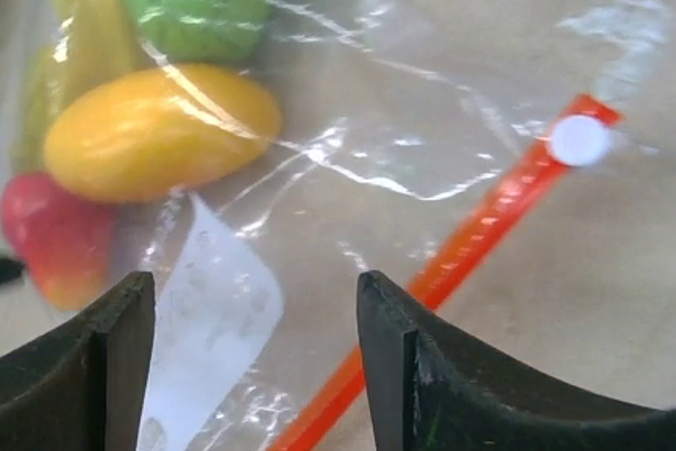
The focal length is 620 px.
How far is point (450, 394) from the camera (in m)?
0.08
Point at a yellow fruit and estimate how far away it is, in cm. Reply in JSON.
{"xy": [153, 131], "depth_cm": 26.7}
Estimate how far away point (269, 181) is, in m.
0.30
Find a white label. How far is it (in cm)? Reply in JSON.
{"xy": [220, 308], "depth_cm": 25.4}
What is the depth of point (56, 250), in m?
0.32
